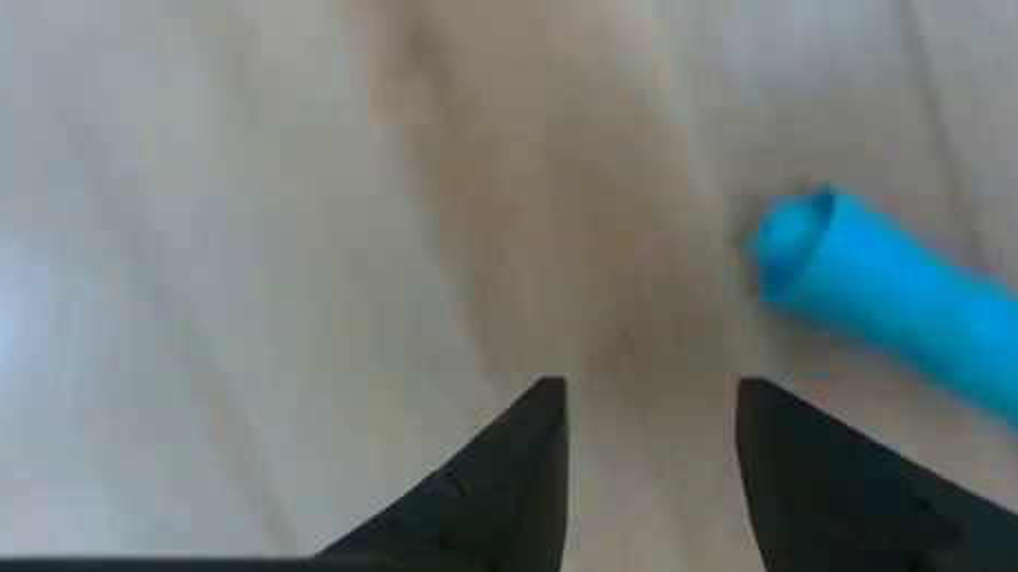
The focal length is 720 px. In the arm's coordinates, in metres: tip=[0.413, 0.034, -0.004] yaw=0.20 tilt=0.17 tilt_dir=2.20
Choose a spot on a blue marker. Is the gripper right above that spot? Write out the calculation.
Blue marker: pixel (1003, 375)
Where the gripper would land: (652, 385)
Error right in the image ~ 0.047 m
Error up in the image ~ 0.008 m
Image right, in the arm's axes = (cos(yaw), sin(yaw)) = (cos(0.20), sin(0.20)) = (0.980, 0.199)
Image up, in the arm's axes = (-sin(yaw), cos(yaw)) = (-0.199, 0.980)
Move = error right * image right + error up * image up = 0.047 * (0.980, 0.199) + 0.008 * (-0.199, 0.980) = (0.044, 0.017) m
Goal = tip + move = (0.413, 0.034) + (0.044, 0.017) = (0.457, 0.051) m
Length of the move = sqrt(0.044**2 + 0.017**2) = 0.047 m
Lined up (within 0.02 m)? 0.047 >= 0.02, so no
